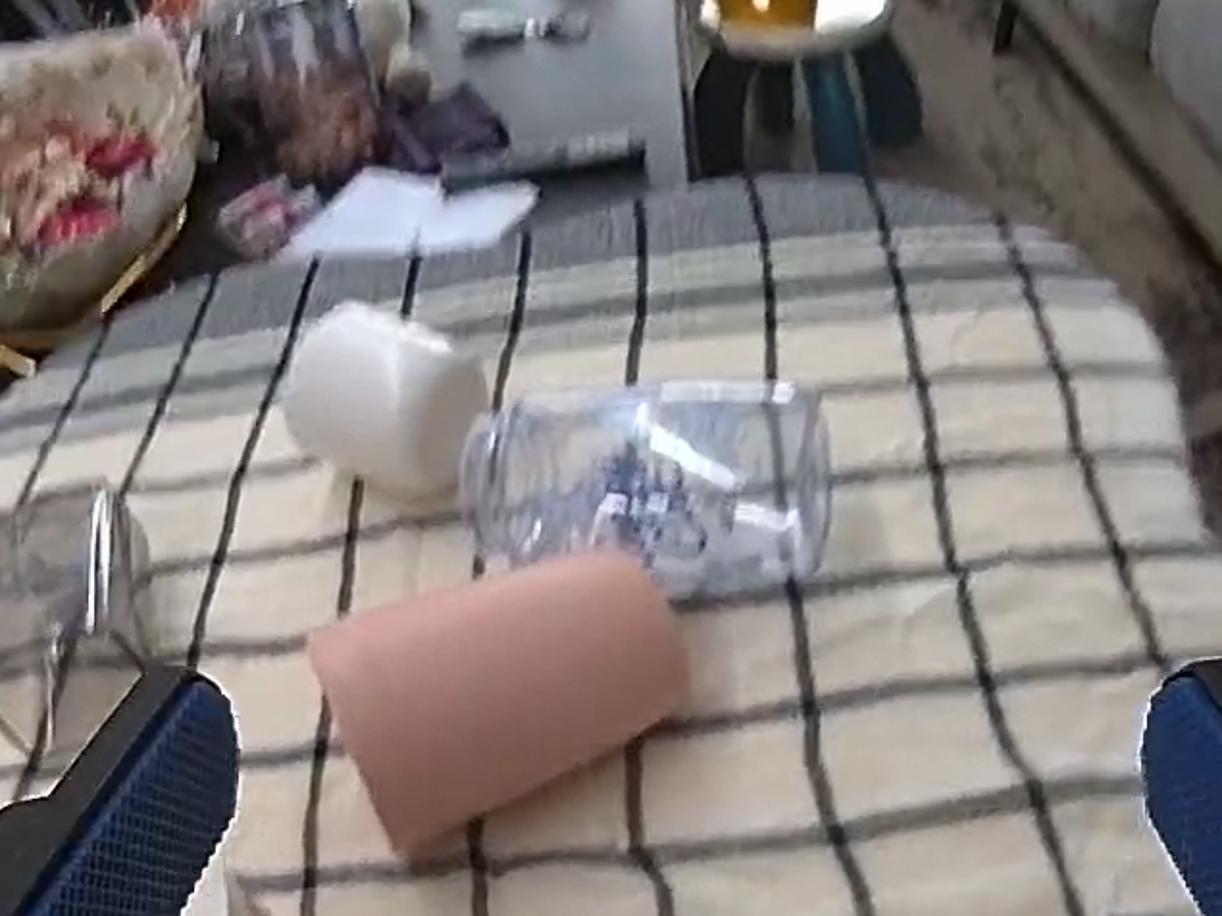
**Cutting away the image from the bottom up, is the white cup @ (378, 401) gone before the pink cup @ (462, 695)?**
no

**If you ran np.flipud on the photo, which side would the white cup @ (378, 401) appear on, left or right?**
left

